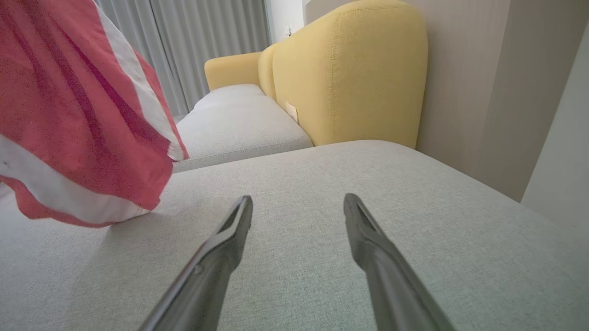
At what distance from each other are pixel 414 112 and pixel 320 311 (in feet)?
2.192

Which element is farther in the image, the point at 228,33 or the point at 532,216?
the point at 228,33

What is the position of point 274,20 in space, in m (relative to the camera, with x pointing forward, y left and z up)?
(2.754, 0.252, 2.022)

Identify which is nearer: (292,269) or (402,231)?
(292,269)

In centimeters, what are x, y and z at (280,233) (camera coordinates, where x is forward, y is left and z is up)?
(26.4, 1.7, -5.8)

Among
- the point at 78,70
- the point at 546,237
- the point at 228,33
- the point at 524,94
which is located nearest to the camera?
the point at 78,70

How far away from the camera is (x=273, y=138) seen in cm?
72.1

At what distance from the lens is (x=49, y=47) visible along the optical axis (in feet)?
0.624

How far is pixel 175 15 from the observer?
301.5cm

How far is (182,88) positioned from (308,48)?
11.213 ft

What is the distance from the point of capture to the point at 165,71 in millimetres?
3275

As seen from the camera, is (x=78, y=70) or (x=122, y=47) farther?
(x=122, y=47)

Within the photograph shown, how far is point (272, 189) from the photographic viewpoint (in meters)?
0.350

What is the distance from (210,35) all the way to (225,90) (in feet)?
5.537

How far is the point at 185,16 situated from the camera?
10.003ft

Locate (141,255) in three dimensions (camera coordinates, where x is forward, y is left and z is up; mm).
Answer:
(252, 173, -81)

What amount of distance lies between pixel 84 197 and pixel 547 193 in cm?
102.7

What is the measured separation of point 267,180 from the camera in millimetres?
378

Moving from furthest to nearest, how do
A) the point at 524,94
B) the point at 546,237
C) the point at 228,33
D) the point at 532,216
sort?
the point at 228,33, the point at 524,94, the point at 532,216, the point at 546,237

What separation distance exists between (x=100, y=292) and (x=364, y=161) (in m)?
0.410

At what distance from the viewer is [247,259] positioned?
0.237 m

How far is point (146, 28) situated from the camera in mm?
2999

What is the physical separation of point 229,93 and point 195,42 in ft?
6.758
